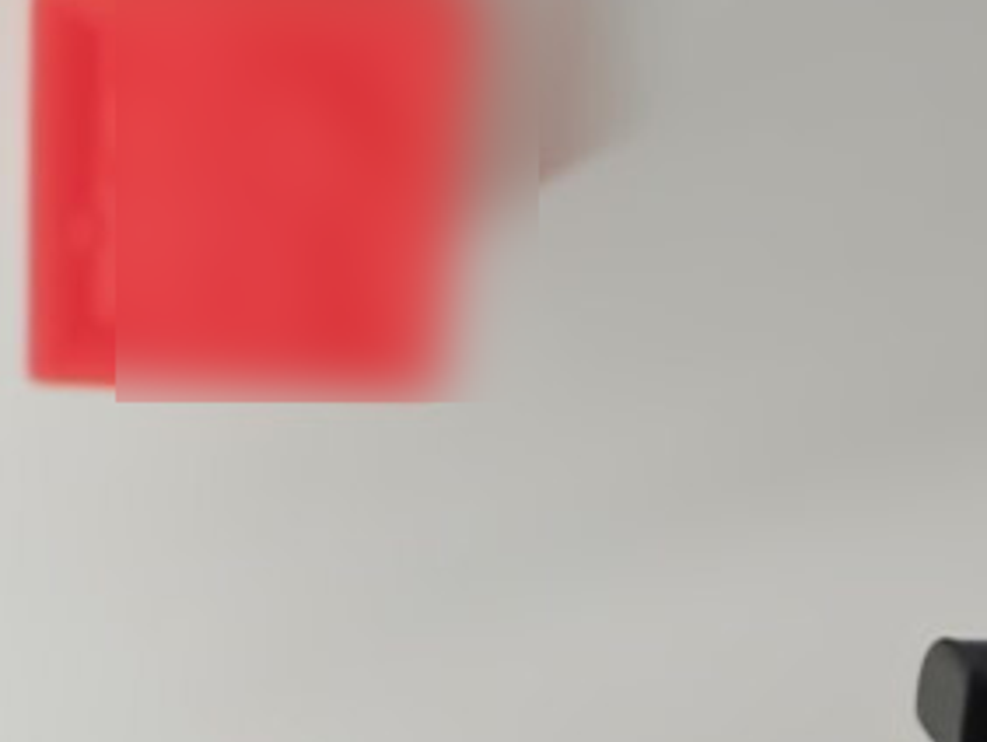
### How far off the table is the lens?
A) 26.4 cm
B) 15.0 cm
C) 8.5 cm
A) 26.4 cm

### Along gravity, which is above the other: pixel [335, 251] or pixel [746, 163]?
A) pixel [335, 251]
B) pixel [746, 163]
A) pixel [335, 251]

